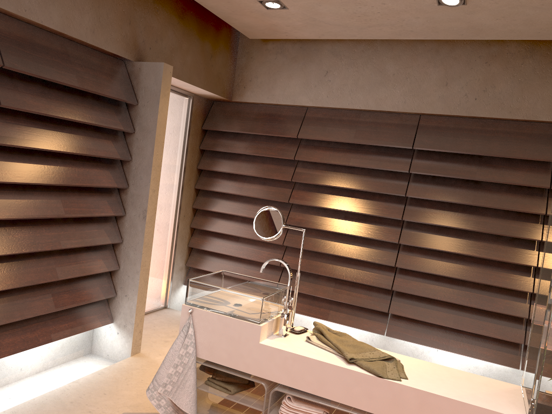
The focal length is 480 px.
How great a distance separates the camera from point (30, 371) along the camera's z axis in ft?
9.73

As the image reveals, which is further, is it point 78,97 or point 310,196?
point 310,196

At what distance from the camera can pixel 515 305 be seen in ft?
11.5

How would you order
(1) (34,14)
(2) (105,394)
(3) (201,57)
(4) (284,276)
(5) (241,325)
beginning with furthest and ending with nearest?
(4) (284,276) > (3) (201,57) > (2) (105,394) > (1) (34,14) > (5) (241,325)

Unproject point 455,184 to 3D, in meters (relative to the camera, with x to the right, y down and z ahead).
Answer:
(1.39, -0.18, 3.70)

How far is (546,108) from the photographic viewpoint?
344cm

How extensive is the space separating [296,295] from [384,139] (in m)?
1.94

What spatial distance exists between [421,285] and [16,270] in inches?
111

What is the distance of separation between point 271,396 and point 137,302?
149 centimetres

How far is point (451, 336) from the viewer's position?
3695 mm

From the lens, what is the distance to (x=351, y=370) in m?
1.96

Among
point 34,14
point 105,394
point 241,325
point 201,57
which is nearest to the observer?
point 241,325

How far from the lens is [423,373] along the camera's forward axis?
202 centimetres

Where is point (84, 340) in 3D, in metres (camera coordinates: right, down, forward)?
(-1.34, 0.93, 3.35)

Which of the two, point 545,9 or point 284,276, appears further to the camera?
point 284,276

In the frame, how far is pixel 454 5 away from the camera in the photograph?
2.81 m

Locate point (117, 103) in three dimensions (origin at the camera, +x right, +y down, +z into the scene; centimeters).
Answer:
(-106, -69, 319)

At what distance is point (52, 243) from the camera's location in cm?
277

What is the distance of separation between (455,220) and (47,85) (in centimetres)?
293

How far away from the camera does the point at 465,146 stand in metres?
3.62

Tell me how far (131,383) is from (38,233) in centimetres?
105

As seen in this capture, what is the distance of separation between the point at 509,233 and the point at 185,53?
280 cm

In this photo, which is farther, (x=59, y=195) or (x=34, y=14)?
(x=59, y=195)
